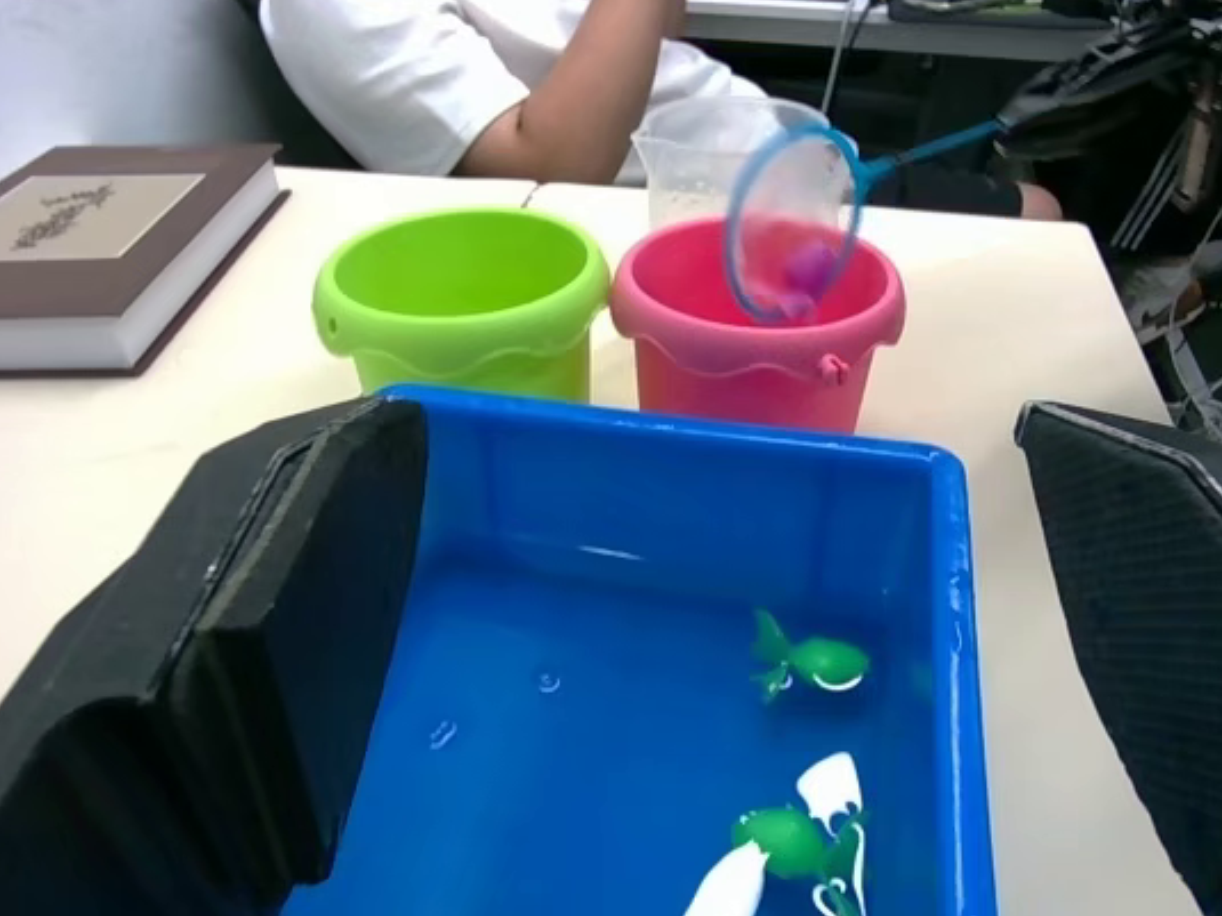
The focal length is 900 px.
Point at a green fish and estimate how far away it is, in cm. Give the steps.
Pixel: (825, 661)
Endpoints: (759, 655), (866, 655)
Apparent size = 866 − 759 = 107 px
Actual size ≈ 3.6 cm
Distance from the camera = focal length × actual size / apparent size = 900 × 3.6 / 107 = 30.3 cm
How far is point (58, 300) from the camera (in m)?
0.485
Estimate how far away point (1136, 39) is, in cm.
32.1
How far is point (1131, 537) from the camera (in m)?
0.078
